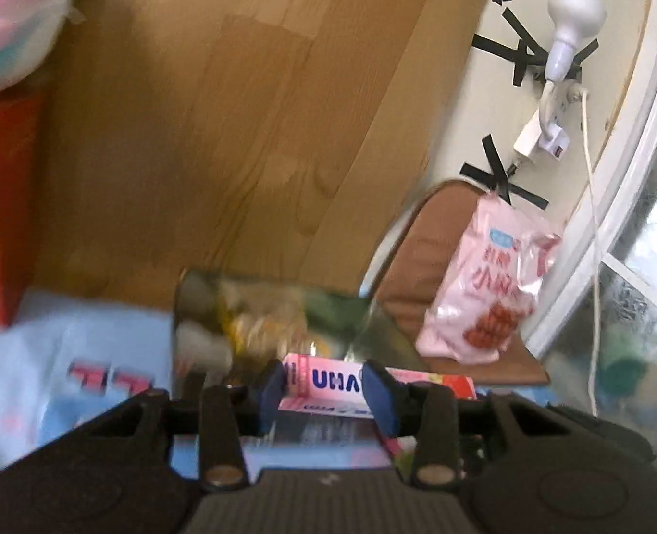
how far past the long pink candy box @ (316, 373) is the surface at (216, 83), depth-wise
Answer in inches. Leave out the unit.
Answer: 5.4
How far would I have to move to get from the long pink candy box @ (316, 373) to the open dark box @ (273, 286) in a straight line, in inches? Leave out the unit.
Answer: 7.2
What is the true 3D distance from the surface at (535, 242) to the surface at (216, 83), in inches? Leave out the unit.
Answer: 17.2
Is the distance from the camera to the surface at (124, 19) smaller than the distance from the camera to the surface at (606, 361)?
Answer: yes
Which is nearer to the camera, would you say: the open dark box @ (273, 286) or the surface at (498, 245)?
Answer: open dark box @ (273, 286)
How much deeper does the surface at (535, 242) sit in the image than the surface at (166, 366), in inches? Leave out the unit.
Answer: 6.1
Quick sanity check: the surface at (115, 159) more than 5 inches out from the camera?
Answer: yes
